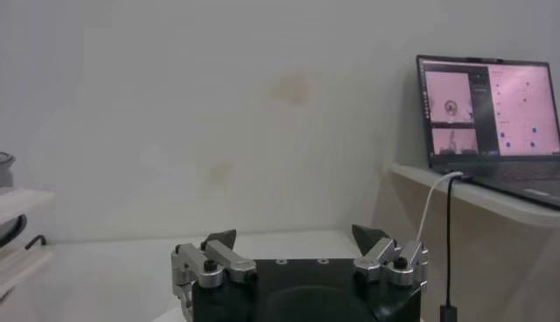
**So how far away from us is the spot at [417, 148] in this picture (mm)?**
I'd say 718 millimetres.

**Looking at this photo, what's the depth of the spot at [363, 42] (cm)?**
I'd estimate 63.9 centimetres.

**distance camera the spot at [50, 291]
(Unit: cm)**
Close to 44.1 centimetres.

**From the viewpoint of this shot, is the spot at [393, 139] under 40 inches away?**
Yes.

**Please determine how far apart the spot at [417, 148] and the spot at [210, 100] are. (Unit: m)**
Somewhere around 0.507 metres.

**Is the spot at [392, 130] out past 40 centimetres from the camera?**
Yes.

